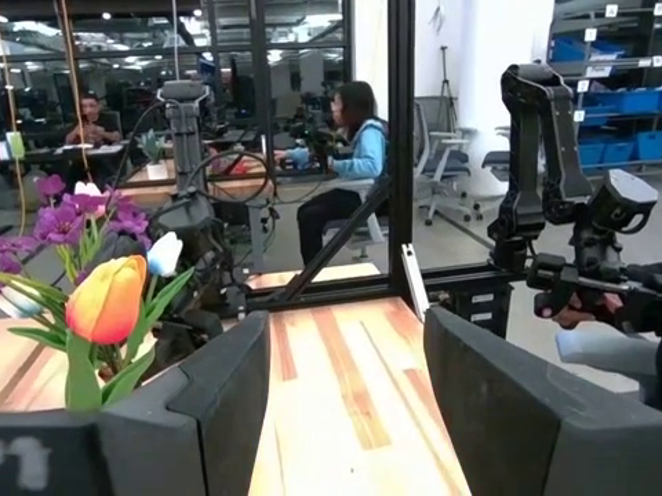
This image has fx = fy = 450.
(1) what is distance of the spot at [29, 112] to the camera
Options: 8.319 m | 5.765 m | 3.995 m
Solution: 3.995 m
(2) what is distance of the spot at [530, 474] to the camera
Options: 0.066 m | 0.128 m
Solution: 0.066 m
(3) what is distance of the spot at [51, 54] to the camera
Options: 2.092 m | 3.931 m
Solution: 3.931 m
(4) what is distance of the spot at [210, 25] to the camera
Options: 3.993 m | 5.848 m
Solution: 3.993 m
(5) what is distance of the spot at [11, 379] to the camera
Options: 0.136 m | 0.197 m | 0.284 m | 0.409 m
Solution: 0.409 m
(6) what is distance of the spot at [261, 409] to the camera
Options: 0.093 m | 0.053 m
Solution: 0.093 m
